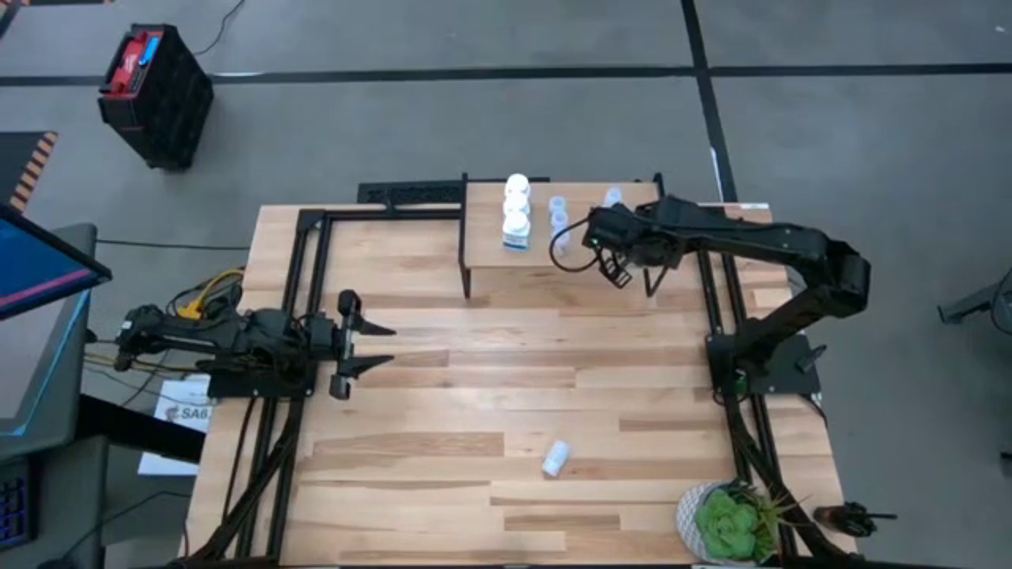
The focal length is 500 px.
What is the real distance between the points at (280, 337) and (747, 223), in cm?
71.0
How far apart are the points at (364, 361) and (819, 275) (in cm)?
69.0
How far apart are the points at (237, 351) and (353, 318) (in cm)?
19.6
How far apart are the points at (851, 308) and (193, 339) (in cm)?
101.2
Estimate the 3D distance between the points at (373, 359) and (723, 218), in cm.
58.8
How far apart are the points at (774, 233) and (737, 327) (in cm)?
31.2
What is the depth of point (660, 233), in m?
0.704
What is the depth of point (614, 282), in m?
0.899
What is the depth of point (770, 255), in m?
0.673
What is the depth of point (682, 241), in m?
0.701
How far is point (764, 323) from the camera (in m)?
0.863
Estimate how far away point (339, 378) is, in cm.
81.8
